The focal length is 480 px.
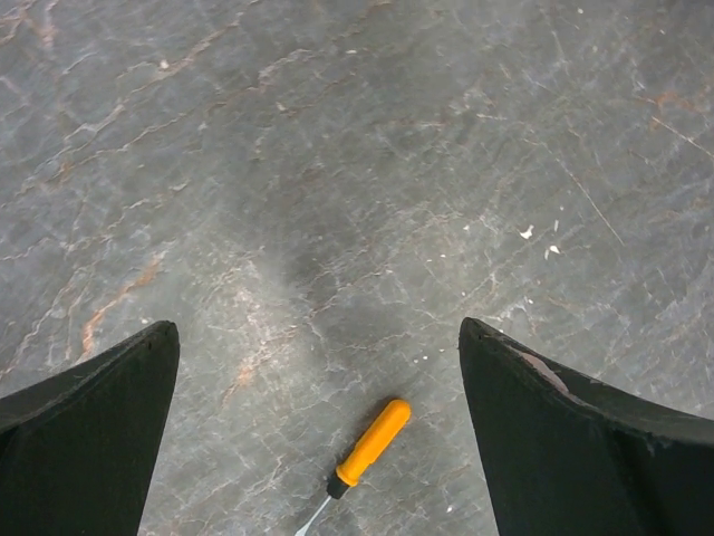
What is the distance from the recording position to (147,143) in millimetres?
310

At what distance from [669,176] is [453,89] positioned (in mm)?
178

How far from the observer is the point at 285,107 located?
32.0 cm

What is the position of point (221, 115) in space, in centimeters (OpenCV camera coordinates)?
(-9.1, -10.1, 31.5)

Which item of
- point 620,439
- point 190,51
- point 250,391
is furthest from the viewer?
point 250,391

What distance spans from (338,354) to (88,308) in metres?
0.18

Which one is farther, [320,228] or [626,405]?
[320,228]

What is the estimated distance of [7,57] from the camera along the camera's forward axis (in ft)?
0.94

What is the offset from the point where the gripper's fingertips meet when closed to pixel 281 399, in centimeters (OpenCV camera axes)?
(-4.4, 7.8, 20.6)

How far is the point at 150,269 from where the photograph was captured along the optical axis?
32.4 centimetres

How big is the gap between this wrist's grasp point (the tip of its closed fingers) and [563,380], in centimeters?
7.4

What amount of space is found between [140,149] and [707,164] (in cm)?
40.9

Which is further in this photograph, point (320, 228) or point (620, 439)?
point (320, 228)

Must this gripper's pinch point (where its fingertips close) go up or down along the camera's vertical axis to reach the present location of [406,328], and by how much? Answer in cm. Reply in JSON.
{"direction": "down", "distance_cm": 2.6}

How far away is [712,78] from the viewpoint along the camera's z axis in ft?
1.19

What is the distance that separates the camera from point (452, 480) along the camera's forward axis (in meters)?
0.39

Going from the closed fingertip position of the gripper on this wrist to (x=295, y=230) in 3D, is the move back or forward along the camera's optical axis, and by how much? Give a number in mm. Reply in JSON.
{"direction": "forward", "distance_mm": 187}

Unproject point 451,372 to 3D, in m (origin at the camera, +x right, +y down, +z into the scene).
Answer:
(0.071, 0.079, 0.372)

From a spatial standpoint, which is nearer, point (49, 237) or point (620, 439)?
point (620, 439)

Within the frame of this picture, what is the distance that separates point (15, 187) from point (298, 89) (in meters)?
0.20

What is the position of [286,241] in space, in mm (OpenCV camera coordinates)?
(-50, -18, 336)

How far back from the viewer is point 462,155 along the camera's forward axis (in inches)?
13.57

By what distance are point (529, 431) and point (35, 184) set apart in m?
0.33

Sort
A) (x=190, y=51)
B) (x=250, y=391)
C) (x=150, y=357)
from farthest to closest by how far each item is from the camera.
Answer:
1. (x=250, y=391)
2. (x=190, y=51)
3. (x=150, y=357)

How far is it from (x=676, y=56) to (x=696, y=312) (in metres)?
0.19

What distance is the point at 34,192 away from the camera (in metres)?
0.30

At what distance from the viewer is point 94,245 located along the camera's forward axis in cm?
31.6
